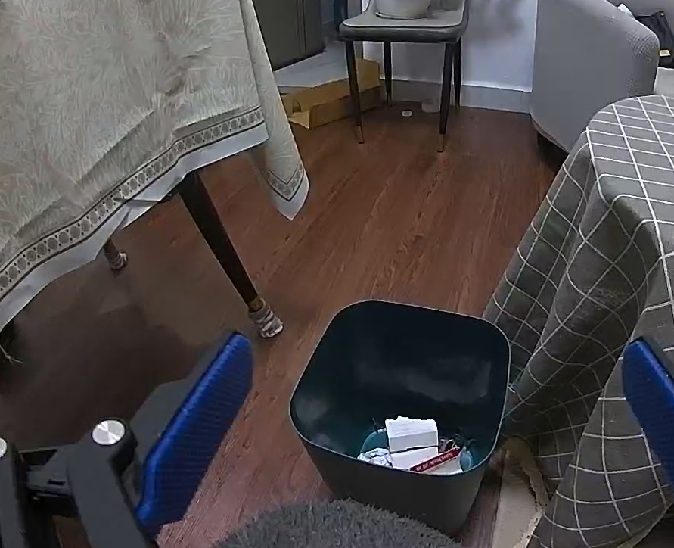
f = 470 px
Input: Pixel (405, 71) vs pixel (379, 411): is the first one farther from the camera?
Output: Yes.
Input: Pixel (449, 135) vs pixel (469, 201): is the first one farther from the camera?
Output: Yes.
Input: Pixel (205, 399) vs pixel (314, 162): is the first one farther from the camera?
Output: No.
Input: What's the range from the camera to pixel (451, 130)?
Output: 5.4 feet.
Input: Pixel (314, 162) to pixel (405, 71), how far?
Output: 2.3 feet.
